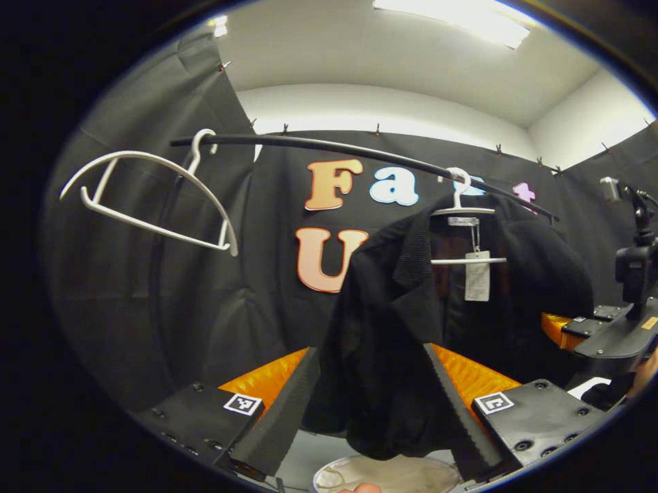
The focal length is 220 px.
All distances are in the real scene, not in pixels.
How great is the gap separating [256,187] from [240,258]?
431mm

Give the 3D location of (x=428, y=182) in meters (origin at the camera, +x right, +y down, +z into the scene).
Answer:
(0.494, -0.378, 0.994)

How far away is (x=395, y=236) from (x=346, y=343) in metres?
0.232

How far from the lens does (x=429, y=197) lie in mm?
974

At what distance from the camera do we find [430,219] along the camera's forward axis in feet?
1.158

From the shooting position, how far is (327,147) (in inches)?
11.91

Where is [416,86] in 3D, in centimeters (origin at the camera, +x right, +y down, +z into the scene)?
(75.0, -182.2, 148.6)

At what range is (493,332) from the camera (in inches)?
9.69

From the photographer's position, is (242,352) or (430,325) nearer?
(430,325)

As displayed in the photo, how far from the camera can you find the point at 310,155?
3.581 ft

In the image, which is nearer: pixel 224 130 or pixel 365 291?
pixel 365 291

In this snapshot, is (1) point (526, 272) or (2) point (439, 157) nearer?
(1) point (526, 272)

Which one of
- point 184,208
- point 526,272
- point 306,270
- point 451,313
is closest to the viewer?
point 526,272

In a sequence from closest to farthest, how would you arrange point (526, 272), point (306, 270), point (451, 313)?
1. point (526, 272)
2. point (451, 313)
3. point (306, 270)

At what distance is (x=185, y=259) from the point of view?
0.671 meters

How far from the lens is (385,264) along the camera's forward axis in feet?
1.179

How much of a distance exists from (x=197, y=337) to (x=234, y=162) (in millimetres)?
932

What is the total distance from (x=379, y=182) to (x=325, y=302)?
68.8cm

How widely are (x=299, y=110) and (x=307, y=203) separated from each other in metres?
1.242

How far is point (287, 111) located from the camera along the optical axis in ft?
5.185

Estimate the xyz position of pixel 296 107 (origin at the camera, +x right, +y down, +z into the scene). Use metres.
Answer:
(-0.362, -1.390, 1.583)

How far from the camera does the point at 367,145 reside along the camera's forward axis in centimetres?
107.4

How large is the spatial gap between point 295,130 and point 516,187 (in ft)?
4.682
